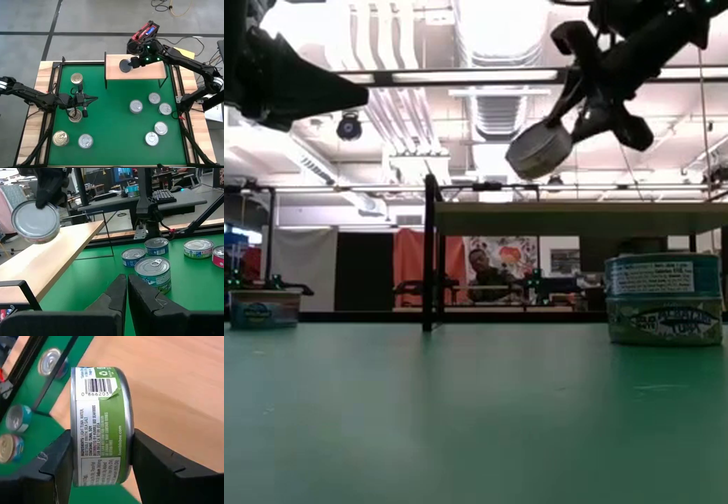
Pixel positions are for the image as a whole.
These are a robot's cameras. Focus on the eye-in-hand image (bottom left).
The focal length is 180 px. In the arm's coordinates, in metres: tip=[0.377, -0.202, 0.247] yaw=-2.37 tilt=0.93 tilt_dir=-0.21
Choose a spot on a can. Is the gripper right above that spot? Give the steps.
Can: at (99, 422)
Going straight down, the gripper lands at: (105, 438)
Gap right in the picture ≈ 0.008 m, after correcting for the viewing angle (in raw pixels, the point is left of the landing spot)
Gap up in the picture ≈ 0.004 m
Picture right, in the arm's axes = (cos(yaw), sin(yaw)) = (cos(-2.37), sin(-2.37)) = (-0.717, -0.697)
Picture up, in the arm's axes = (-sin(yaw), cos(yaw)) = (0.697, -0.717)
Move = gap right × picture right + gap up × picture up = 0.008 × (-0.717, -0.697) + 0.004 × (0.697, -0.717) = (-0.003, -0.008) m
New position = tip + move = (0.377, -0.202) + (-0.003, -0.008) = (0.374, -0.210) m
Length of the move = √((-0.003)² + (-0.008)²) = 0.009 m
Lined up (within 0.02 m)? 0.009 < 0.02, so yes
